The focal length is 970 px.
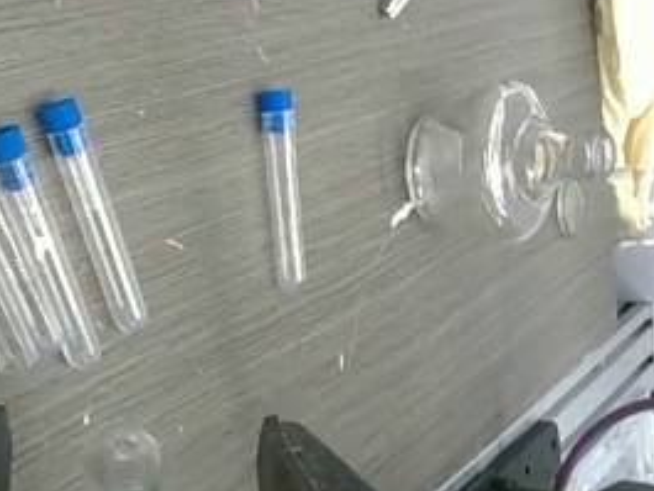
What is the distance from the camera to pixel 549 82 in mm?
653

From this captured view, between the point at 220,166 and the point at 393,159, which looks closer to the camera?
the point at 220,166

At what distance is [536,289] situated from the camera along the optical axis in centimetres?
63.8

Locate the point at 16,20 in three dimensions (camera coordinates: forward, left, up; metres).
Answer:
(0.305, 0.100, 0.073)

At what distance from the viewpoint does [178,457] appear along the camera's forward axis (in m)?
0.365

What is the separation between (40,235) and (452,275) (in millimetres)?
288

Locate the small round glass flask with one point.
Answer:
(494, 169)

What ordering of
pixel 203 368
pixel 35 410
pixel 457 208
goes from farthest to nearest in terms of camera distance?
pixel 457 208
pixel 203 368
pixel 35 410

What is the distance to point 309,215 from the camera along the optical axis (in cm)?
43.7

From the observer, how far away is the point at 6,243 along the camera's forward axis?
295mm

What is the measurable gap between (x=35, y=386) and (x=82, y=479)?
40 mm

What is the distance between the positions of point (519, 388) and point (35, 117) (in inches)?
15.57

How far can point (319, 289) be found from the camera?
444 mm

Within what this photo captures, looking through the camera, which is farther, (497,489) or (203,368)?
(497,489)

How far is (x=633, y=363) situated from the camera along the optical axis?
0.784 m

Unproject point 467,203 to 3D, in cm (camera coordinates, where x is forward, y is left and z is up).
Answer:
(52.2, -7.0, 2.1)

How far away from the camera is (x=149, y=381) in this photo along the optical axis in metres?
0.352

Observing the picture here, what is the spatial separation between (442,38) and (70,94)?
10.43 inches
